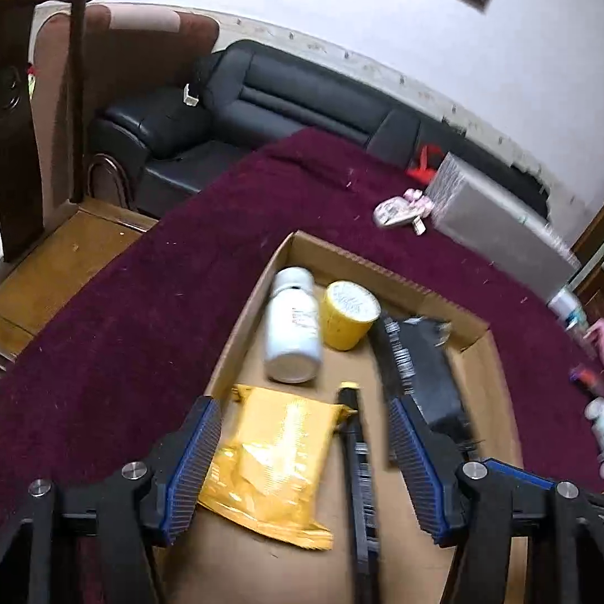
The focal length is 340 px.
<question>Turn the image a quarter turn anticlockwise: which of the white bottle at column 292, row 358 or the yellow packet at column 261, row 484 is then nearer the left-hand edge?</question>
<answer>the white bottle</answer>
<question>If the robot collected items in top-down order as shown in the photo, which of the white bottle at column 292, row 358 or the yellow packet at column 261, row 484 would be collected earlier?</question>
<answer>the white bottle</answer>
